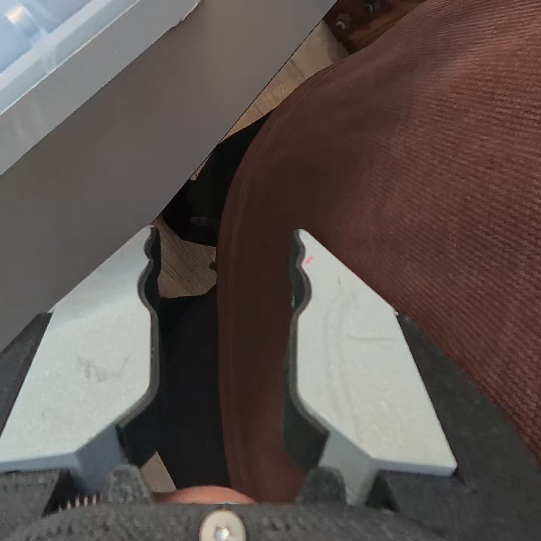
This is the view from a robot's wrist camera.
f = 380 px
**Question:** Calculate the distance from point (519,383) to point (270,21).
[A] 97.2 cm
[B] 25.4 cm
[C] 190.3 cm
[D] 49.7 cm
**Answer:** [B] 25.4 cm

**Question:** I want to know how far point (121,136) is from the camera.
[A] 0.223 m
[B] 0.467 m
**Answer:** [A] 0.223 m

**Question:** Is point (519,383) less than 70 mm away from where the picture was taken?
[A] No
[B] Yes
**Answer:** [A] No

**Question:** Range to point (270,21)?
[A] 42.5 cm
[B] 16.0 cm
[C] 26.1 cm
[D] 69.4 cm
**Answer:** [C] 26.1 cm

